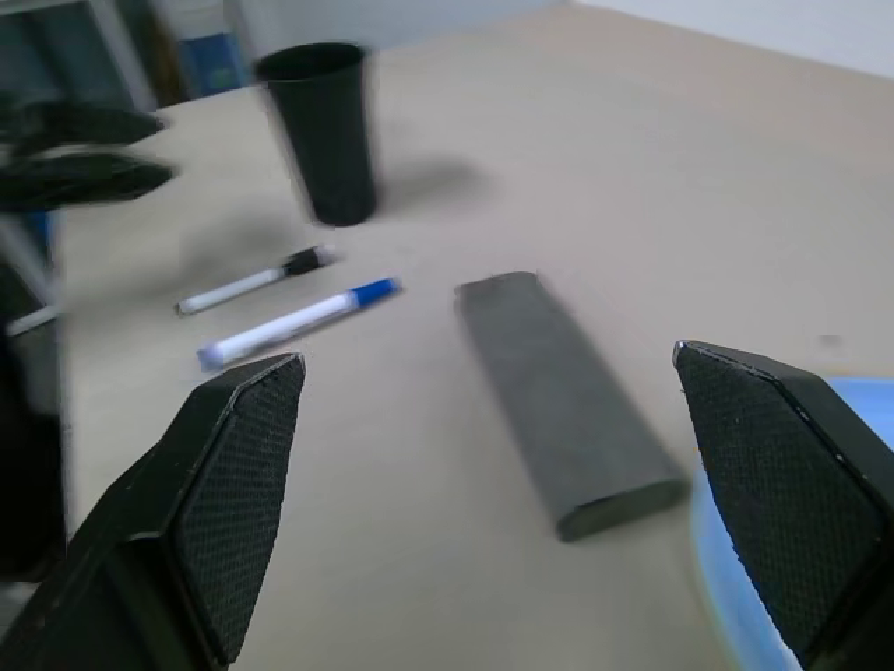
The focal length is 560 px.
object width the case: 0.056 m
